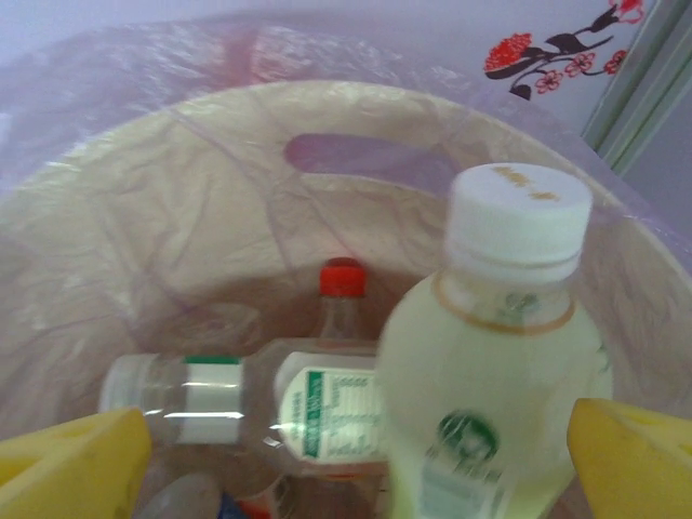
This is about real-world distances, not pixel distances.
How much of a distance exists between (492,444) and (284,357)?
0.386ft

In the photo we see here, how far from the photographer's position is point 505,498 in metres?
0.107

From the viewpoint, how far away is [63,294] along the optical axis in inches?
7.39

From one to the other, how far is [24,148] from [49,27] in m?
0.096

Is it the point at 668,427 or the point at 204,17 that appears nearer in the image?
the point at 668,427

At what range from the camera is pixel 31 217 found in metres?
0.163

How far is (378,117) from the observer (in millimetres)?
176

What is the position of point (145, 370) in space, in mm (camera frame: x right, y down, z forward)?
(-96, 52, 197)

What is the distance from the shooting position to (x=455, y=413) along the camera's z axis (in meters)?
0.107

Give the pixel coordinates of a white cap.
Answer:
[519,225]

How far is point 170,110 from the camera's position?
17.2 cm

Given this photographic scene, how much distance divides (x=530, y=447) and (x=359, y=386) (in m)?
0.097

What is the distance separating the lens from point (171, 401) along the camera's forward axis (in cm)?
19.4

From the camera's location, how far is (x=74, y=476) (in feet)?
0.233

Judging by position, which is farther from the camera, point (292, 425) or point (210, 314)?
point (210, 314)

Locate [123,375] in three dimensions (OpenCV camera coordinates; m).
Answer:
(-0.105, 0.054, 0.195)

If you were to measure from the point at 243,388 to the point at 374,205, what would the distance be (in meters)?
0.113

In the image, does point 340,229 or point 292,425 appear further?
point 340,229
